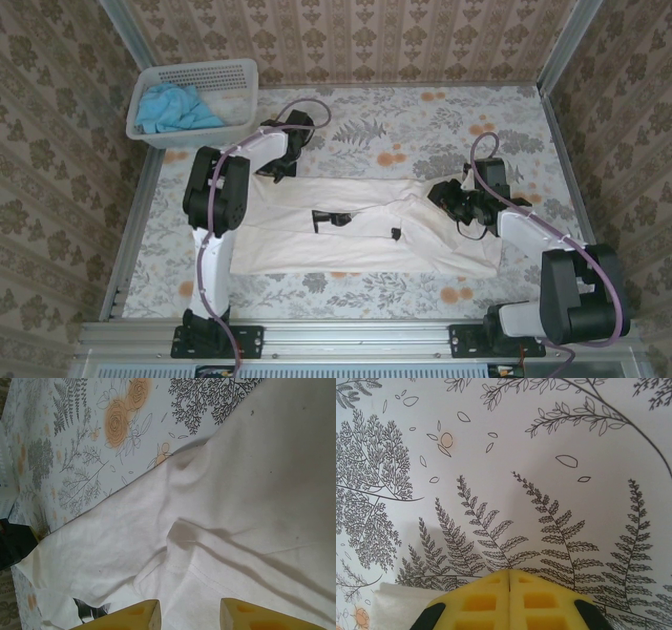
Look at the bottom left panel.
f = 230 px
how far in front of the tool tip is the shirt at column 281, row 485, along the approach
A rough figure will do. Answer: About 5 cm
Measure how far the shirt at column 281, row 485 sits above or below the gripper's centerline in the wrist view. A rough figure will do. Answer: Up 4 cm
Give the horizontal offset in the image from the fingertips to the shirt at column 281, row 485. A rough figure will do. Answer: Right 5 cm
